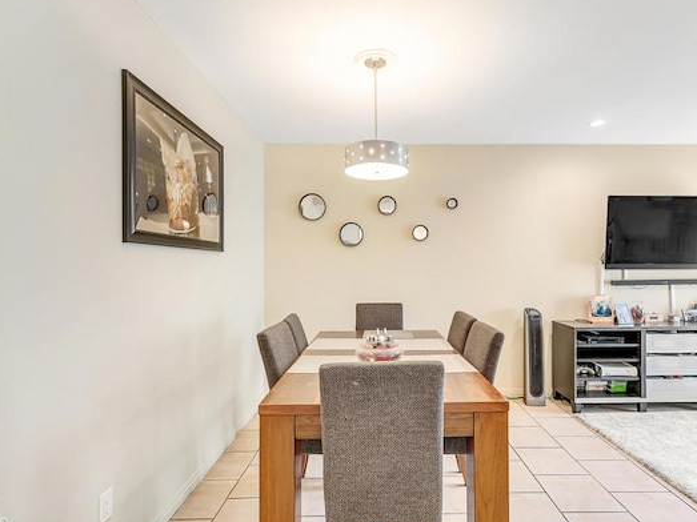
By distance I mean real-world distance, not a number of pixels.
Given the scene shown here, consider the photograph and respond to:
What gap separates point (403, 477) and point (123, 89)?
194 cm

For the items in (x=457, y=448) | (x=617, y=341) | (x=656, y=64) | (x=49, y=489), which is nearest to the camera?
(x=49, y=489)

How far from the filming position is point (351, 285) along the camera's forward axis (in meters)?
4.13

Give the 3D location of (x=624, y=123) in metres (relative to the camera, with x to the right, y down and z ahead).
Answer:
(2.36, -1.18, 3.38)

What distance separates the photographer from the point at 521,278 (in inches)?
159

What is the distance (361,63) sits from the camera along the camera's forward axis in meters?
2.45

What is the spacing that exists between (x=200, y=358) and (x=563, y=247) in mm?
3452

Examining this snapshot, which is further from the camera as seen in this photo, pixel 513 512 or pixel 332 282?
pixel 332 282

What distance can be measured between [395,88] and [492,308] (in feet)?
7.67

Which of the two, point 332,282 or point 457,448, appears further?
point 332,282

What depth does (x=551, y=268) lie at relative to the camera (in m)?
4.02

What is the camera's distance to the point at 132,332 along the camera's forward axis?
1.91m

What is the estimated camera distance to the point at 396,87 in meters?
2.81

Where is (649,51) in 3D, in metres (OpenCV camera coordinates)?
(1.72, -1.20, 2.26)

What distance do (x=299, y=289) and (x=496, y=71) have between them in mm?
2606

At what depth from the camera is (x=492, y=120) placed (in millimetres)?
3393

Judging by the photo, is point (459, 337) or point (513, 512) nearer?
point (513, 512)

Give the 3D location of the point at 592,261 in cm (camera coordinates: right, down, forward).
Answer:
(245, 1, 398)

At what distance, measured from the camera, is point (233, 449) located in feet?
10.1

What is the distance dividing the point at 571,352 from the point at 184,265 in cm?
328

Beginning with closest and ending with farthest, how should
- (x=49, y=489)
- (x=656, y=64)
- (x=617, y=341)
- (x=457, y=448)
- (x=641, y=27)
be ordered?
(x=49, y=489) → (x=457, y=448) → (x=641, y=27) → (x=656, y=64) → (x=617, y=341)

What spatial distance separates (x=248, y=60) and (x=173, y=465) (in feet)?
7.62

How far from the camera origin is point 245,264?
144 inches
